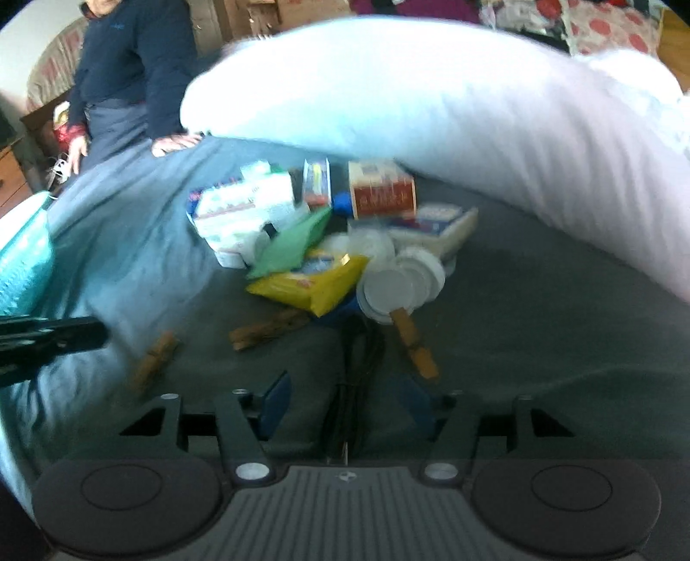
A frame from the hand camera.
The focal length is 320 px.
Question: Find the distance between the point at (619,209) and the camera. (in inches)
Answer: 8.0 in

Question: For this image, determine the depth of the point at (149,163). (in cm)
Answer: 56.4 cm

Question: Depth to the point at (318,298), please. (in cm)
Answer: 21.1 cm

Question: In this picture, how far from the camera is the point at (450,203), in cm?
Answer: 29.6 cm

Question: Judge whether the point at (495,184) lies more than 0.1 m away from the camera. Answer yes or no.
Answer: yes

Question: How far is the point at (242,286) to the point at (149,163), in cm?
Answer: 55.9 cm

